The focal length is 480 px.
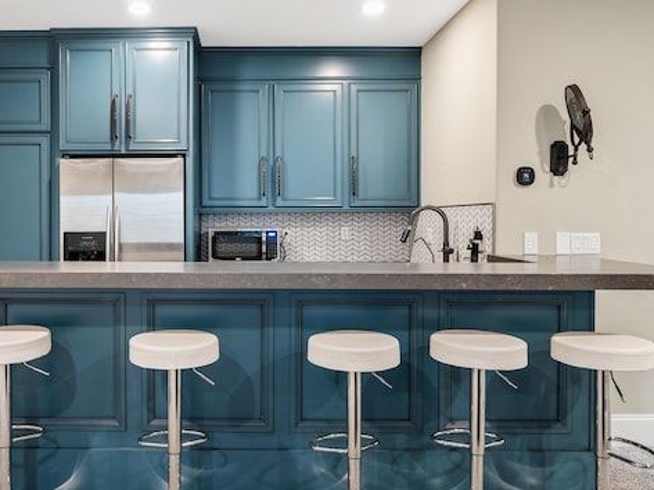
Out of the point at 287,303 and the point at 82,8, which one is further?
the point at 82,8

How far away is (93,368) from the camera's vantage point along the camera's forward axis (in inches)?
79.3

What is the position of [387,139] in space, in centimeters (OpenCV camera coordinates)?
(47, -84, 381)

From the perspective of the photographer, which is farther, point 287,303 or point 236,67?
point 236,67

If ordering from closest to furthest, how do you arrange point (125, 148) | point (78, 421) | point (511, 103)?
point (78, 421) < point (511, 103) < point (125, 148)

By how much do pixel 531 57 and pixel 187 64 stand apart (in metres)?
2.17

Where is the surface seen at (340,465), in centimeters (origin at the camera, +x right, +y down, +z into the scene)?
(5, 94, 210)

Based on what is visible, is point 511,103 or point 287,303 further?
point 511,103

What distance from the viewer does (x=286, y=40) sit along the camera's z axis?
11.6 ft

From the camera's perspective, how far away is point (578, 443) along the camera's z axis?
7.23 ft

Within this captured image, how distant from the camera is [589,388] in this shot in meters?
2.20

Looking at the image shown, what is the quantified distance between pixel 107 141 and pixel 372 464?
8.66 feet

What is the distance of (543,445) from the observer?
86.1 inches

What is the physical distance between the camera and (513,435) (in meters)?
2.17

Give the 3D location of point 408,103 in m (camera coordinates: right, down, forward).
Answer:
(0.63, -1.12, 3.80)

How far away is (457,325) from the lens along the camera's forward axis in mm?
2127

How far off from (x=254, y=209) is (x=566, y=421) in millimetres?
2477

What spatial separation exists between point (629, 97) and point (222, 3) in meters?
2.40

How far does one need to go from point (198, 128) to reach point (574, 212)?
102 inches

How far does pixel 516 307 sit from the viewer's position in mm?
2155

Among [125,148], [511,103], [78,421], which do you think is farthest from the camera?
[125,148]

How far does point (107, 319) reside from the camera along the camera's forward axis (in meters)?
2.01

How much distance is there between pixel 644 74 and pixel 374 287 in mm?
2154
